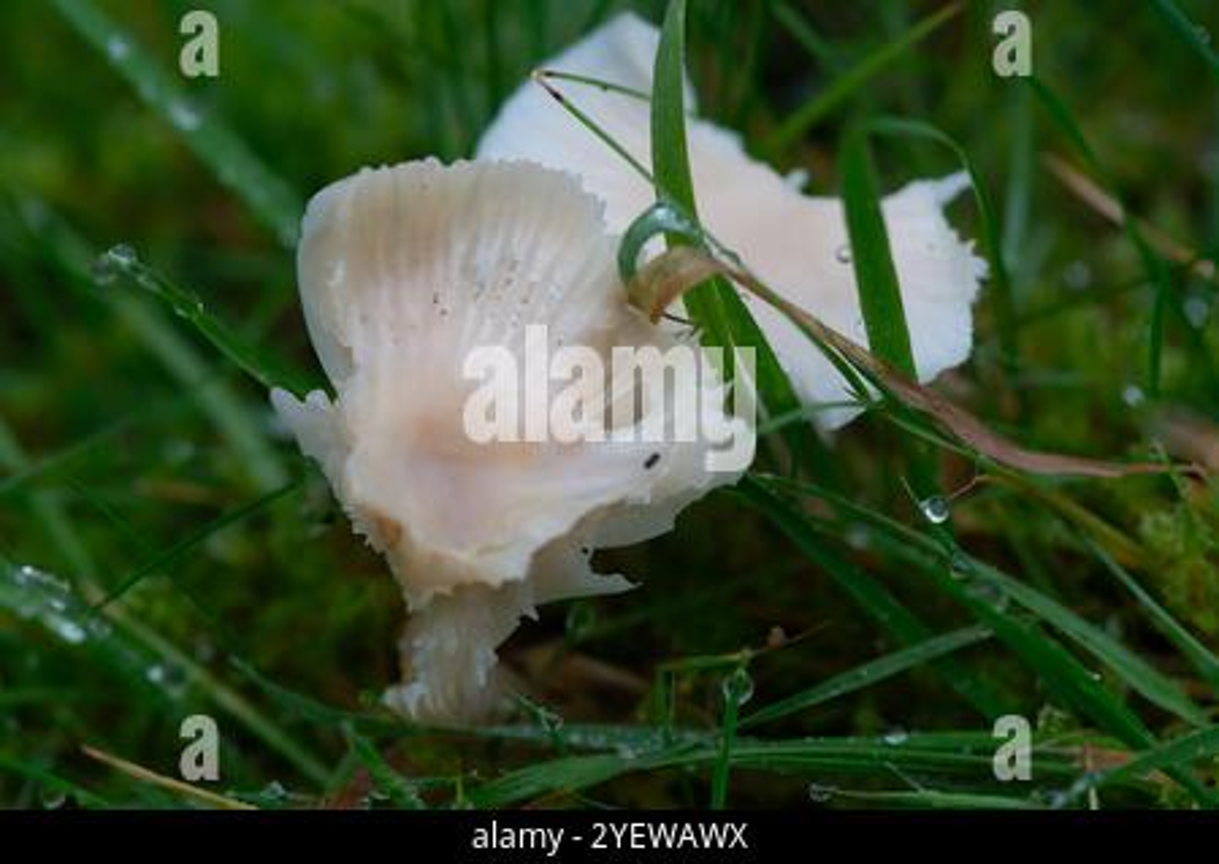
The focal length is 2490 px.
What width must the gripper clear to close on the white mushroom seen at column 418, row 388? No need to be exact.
The white mushroom seen at column 418, row 388 is roughly 4 centimeters across.
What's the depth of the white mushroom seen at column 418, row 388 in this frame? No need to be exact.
The camera sees the white mushroom seen at column 418, row 388 at a depth of 21 centimeters.
